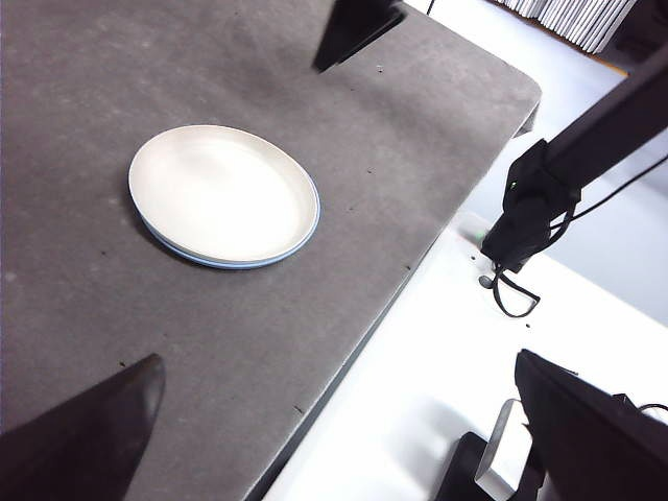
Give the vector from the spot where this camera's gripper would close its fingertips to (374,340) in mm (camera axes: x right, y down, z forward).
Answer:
(33, 65, 375)

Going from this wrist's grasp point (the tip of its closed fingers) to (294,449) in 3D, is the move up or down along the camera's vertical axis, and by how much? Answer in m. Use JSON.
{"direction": "down", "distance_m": 0.145}

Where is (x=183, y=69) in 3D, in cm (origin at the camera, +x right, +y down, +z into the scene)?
(-22.8, -26.2, 68.5)

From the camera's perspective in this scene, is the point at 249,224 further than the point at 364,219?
No

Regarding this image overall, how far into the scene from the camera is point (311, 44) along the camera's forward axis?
81.9 cm

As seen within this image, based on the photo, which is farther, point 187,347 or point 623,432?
point 187,347

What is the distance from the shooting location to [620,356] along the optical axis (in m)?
0.573

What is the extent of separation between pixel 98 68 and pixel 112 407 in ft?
2.188

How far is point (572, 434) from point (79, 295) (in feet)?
1.477

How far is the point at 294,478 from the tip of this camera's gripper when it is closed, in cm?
32.2

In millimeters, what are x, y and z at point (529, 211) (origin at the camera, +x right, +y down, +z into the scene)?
(207, -44, 524)

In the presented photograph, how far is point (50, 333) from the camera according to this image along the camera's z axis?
0.414 m

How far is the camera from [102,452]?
9.6 cm

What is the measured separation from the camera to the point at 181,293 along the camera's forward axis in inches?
18.50

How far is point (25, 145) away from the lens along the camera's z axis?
1.733 ft

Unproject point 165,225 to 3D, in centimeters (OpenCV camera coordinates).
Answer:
(-18.8, -2.7, 50.5)

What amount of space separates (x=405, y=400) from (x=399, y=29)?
29.56 inches

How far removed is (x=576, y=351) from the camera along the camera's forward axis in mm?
560

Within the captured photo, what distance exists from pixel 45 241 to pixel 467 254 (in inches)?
18.63

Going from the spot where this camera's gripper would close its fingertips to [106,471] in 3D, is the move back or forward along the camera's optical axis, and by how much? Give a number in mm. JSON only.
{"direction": "back", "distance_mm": 26}

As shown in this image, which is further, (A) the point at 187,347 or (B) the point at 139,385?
(A) the point at 187,347

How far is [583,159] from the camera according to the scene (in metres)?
0.475

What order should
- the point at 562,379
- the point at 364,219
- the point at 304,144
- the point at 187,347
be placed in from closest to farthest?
the point at 562,379 < the point at 187,347 < the point at 364,219 < the point at 304,144

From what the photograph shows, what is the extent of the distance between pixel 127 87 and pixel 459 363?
1.790ft

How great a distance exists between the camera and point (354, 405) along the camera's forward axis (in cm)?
45.0

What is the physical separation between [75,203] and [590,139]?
524 millimetres

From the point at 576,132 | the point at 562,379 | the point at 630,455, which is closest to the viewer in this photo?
the point at 630,455
